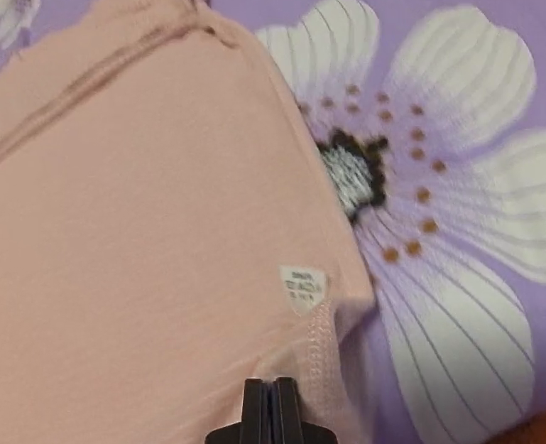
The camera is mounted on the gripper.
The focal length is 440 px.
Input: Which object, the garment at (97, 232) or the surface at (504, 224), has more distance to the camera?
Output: The garment at (97, 232).
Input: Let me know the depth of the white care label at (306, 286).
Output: 15.8 centimeters.
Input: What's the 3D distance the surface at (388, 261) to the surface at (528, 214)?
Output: 5.9 centimeters.
